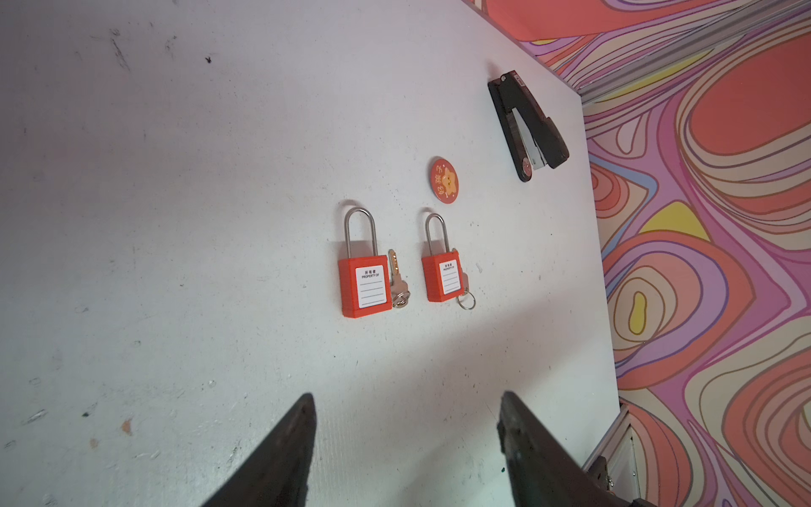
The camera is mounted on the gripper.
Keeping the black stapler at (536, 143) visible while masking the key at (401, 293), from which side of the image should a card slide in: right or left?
Left
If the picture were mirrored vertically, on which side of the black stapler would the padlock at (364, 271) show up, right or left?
Left
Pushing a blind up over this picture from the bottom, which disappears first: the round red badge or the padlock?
The padlock
